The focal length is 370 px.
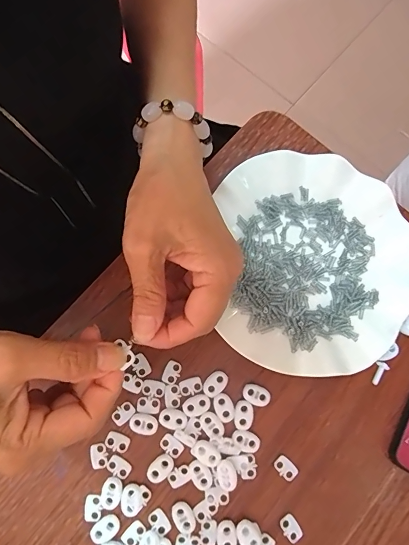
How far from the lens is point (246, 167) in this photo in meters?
0.324

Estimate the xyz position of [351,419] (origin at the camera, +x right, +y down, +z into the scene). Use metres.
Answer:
(0.122, 0.122, 0.306)

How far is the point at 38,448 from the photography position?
0.639 feet

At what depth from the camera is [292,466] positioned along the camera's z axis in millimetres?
296

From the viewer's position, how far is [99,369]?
21.4 cm

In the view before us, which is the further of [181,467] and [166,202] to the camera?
[181,467]

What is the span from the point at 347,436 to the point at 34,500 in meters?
0.258

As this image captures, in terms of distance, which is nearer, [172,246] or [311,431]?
[172,246]

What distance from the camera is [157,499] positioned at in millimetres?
288

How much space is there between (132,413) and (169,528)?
0.296 feet

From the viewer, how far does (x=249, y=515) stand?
0.288 m

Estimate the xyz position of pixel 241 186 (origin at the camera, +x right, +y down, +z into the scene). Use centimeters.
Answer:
(3.2, -7.5, 32.4)

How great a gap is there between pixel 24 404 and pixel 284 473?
8.14 inches

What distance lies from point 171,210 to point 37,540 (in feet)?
0.911

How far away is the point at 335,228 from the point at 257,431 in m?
0.186

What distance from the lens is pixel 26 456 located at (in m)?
0.192

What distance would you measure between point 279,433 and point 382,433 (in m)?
0.087

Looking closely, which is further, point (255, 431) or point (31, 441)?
point (255, 431)

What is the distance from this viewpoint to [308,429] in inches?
11.90

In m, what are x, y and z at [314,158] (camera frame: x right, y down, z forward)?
(0.096, -0.100, 0.324)

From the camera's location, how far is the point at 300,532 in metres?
0.286
